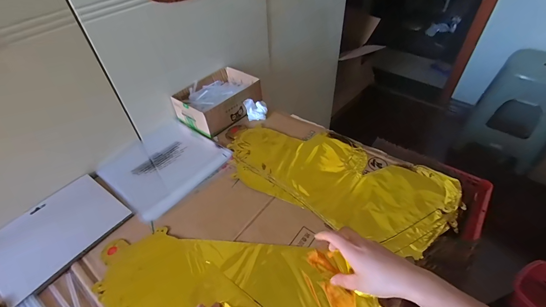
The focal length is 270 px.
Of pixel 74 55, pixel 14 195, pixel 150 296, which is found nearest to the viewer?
pixel 150 296

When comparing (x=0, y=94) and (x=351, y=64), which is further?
(x=351, y=64)

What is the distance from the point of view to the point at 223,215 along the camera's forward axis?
1.577 feet

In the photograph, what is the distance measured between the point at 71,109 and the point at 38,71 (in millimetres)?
90

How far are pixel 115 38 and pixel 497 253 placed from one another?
62.58 inches

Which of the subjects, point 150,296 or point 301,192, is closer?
point 150,296

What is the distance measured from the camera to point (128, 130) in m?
0.66

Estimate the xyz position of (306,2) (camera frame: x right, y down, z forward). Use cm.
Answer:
(16.8, -75.4, 135.9)

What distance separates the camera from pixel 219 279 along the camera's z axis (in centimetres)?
40.0

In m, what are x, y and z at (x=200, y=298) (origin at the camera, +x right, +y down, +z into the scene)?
(-0.103, 0.205, 0.387)

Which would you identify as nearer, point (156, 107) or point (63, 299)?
point (63, 299)

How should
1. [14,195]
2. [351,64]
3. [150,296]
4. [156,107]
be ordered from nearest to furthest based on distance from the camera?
[150,296], [14,195], [156,107], [351,64]

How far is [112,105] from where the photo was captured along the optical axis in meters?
0.65

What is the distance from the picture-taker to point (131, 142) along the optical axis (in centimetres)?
64.8

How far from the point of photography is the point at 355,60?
197.0cm

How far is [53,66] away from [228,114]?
374 millimetres

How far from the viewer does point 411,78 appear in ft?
8.39

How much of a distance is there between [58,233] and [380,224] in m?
0.57

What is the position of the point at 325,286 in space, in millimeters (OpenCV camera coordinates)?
(74, 190, 391)

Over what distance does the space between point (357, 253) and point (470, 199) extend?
64.6cm

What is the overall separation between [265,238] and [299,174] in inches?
5.92

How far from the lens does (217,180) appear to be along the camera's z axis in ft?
1.76

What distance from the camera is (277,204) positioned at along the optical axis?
1.612ft
